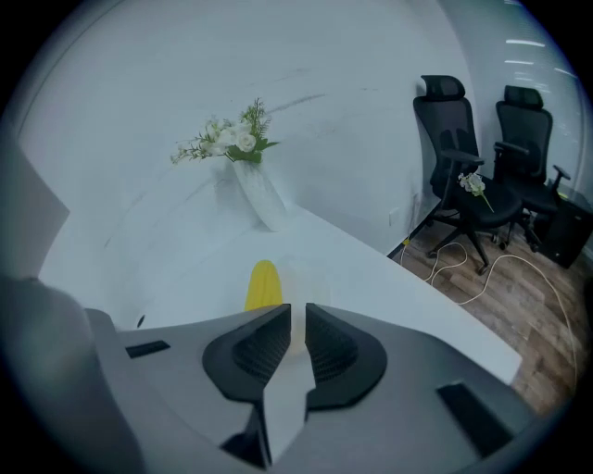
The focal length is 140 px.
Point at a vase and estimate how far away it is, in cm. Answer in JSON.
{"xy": [259, 200], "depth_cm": 34.9}
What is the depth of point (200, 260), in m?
0.481
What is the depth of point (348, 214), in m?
0.650
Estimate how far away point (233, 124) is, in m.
0.240
